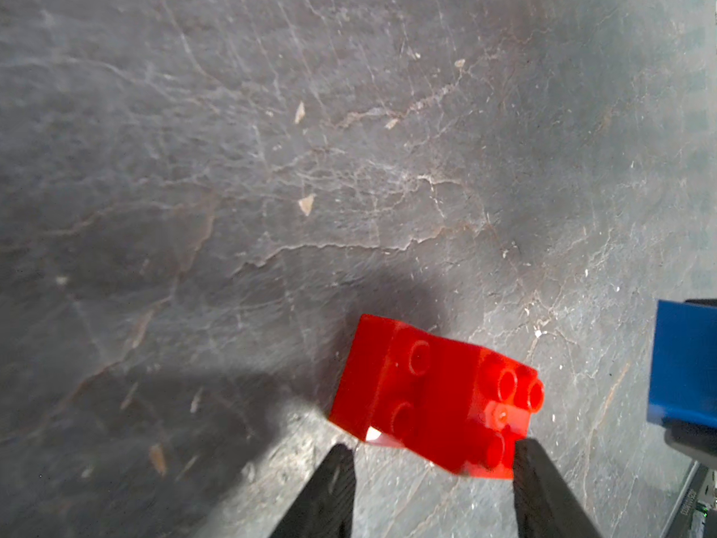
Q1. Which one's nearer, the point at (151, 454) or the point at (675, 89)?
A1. The point at (151, 454).

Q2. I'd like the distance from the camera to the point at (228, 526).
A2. 0.11 m.

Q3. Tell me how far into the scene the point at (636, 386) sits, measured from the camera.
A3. 0.27 m.

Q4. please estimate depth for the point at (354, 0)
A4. 0.12 m.

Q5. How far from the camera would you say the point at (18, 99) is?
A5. 0.08 m.

